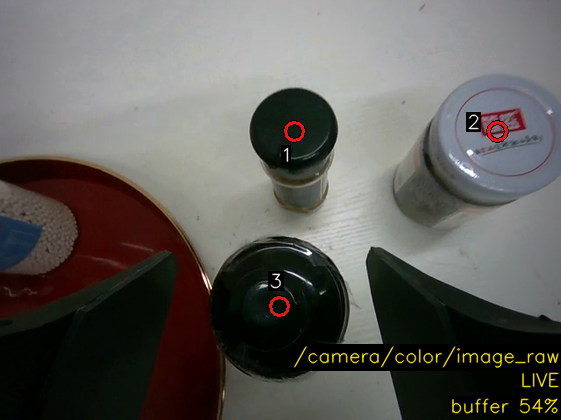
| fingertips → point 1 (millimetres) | 58 |
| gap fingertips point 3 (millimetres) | 45 |
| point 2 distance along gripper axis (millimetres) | 49 |
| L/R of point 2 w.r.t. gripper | right |
